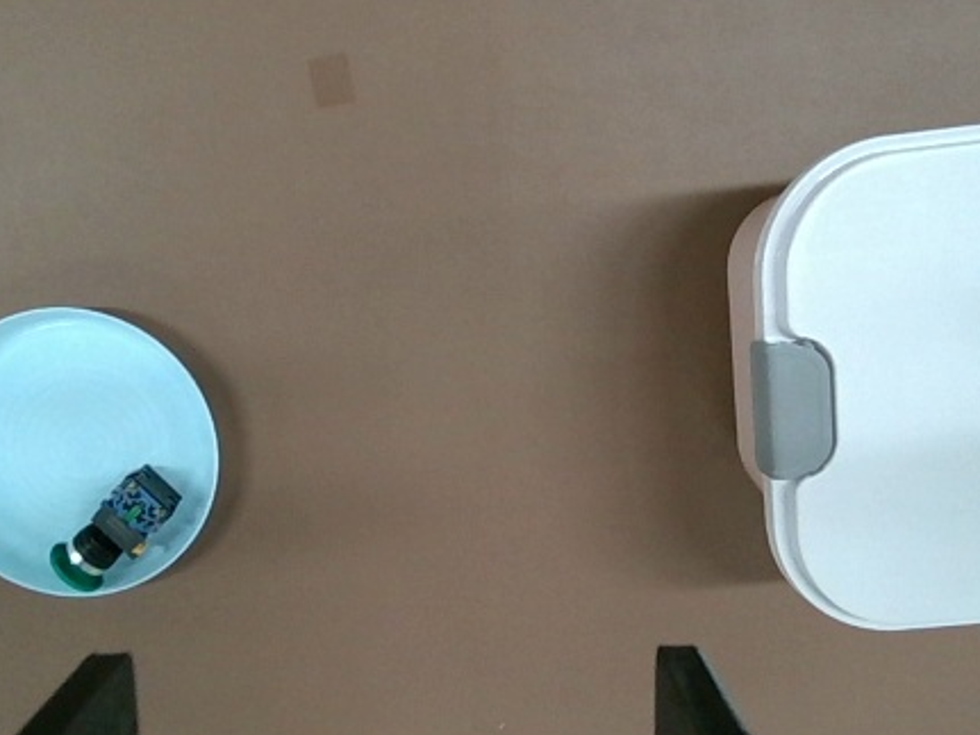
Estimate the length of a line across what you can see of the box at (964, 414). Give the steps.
True size ≈ 23.2 cm
Opposite edges: (949, 130), (976, 624)
Size in the image = √((976 - 949)² + (624 - 130)²) = 495 px
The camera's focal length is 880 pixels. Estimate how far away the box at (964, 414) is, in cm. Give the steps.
Distance from the camera = focal length × true size / size in the image = 880 × 23.2 / 495 = 41.2 cm
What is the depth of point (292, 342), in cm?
55.5
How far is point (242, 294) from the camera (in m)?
0.550
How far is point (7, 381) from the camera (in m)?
0.554
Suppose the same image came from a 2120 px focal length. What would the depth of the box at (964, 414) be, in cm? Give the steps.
Distance from the camera = focal length × true size / size in the image = 2120 × 23.2 / 495 = 99.4 cm
